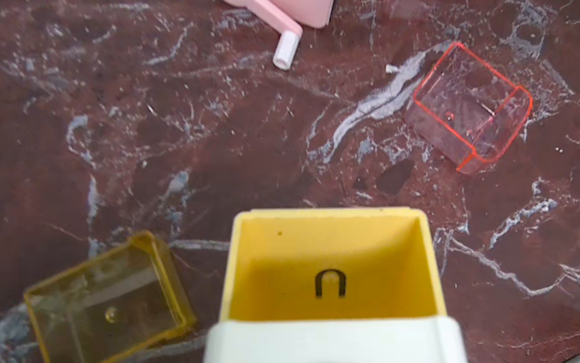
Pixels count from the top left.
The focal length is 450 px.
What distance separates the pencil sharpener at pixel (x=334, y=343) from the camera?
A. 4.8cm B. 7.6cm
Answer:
B.
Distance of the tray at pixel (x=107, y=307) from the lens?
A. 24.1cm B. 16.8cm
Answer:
A.
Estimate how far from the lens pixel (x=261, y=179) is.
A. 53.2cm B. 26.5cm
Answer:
B.
